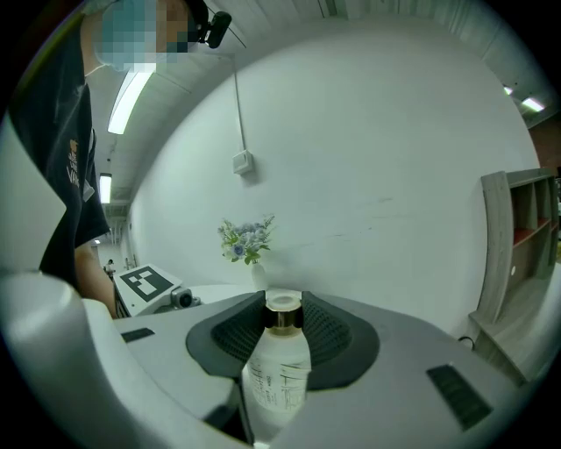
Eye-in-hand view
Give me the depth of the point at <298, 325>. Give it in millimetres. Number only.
95
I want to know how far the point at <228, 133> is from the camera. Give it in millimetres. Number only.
671
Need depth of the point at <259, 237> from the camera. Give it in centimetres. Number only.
48.6
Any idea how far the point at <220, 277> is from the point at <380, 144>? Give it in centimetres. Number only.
107.1
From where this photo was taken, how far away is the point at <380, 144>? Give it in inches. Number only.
15.1
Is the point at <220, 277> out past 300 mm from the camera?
yes
